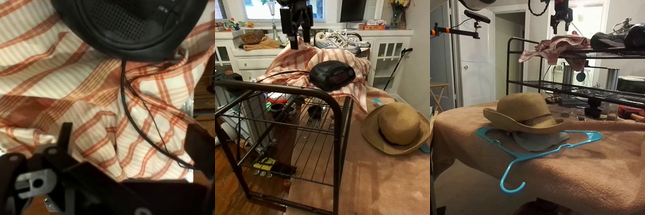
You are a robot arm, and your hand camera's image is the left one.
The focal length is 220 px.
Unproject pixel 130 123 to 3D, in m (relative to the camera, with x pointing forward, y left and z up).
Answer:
(0.258, -0.026, -0.019)

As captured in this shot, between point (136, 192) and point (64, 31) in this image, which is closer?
point (136, 192)

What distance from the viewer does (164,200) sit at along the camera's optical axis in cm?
8.8

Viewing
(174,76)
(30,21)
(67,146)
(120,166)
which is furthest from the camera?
(120,166)

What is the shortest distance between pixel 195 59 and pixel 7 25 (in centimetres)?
18.6

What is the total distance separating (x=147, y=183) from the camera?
9.8cm

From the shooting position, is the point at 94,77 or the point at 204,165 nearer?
the point at 204,165

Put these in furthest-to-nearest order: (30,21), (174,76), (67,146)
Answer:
1. (174,76)
2. (30,21)
3. (67,146)

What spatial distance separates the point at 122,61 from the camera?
0.229 m

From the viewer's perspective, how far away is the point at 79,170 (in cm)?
9.2

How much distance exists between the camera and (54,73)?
21.9 cm

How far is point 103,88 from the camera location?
21.6 centimetres

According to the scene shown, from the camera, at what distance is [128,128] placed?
0.262 meters

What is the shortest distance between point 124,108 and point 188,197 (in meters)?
0.155

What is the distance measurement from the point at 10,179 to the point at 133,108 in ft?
0.566

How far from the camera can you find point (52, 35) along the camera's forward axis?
0.203 m

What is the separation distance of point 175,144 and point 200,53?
0.105 m

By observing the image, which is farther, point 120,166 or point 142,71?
point 120,166

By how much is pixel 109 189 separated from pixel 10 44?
6.87 inches

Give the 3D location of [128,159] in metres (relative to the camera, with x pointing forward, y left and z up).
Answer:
(0.282, -0.027, -0.067)

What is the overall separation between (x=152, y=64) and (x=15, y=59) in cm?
14.1

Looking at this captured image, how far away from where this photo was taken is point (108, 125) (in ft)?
0.874

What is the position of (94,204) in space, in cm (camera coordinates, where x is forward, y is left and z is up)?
(7.9, 0.5, -3.5)
